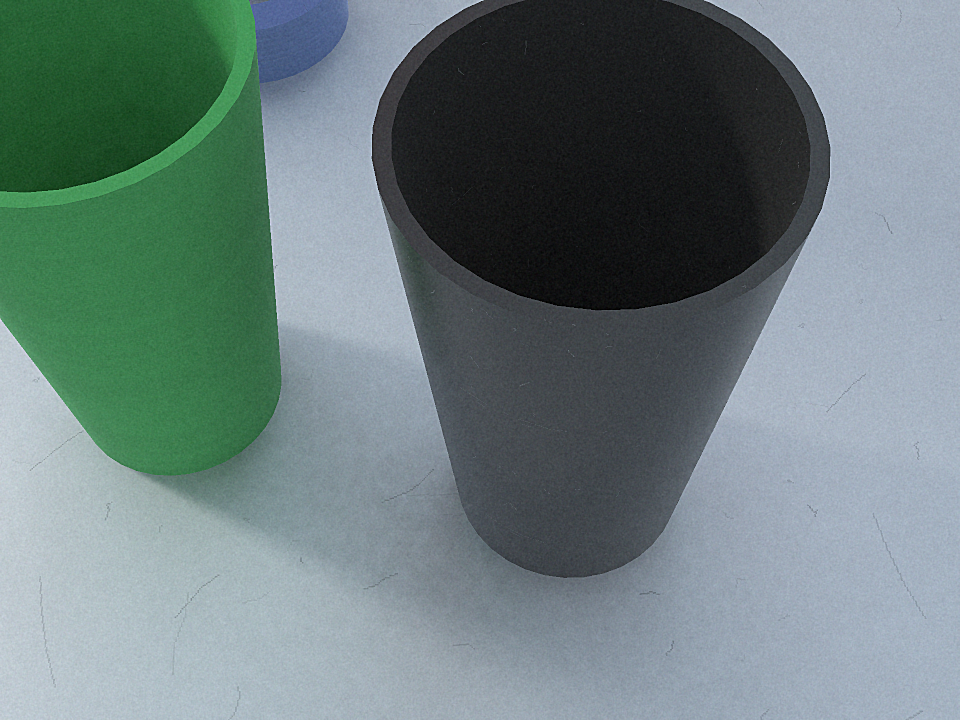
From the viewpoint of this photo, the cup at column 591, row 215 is 26.8 cm away.
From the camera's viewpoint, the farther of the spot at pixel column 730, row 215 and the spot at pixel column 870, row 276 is the spot at pixel column 870, row 276.
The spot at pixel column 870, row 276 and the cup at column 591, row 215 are 9.7 cm apart.
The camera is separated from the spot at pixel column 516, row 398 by 21.7 cm.
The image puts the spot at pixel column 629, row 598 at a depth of 28.8 cm.
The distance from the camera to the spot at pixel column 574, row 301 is 28.9 cm.
